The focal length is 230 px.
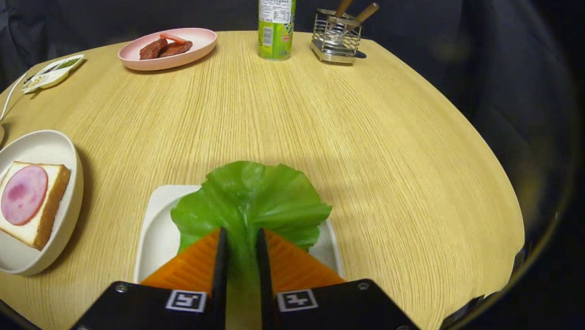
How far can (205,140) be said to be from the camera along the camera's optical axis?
0.734 feet

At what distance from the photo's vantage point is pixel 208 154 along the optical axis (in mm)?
212

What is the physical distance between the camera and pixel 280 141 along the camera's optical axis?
0.237 m

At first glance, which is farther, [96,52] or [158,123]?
[96,52]

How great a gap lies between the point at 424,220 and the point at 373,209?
0.061 m

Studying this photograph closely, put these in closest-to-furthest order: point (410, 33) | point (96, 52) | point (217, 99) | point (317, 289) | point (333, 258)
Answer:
point (317, 289)
point (333, 258)
point (217, 99)
point (96, 52)
point (410, 33)

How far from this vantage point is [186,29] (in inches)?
15.56

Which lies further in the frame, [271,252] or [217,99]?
[217,99]

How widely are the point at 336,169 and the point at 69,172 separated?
0.266 m

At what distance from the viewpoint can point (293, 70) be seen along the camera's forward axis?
35.7cm

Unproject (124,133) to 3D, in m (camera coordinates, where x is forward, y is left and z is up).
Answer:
(0.212, 0.193, 0.038)

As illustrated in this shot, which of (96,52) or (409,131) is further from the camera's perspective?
(96,52)

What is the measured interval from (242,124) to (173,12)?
554 millimetres

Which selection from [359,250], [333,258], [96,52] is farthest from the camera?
[96,52]

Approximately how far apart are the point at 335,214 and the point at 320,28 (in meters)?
0.404

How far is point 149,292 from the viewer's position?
0.061 metres

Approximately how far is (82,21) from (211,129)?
77.5 centimetres

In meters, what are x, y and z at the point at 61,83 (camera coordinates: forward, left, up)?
(0.259, 0.469, 0.183)

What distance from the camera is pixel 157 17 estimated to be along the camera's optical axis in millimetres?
447

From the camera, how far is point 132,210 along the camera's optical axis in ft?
0.513

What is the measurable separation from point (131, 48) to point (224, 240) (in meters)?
0.495

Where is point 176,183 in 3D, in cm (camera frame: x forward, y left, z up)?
(18.4, 10.1, -2.1)

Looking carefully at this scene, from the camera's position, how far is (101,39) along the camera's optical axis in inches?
17.50
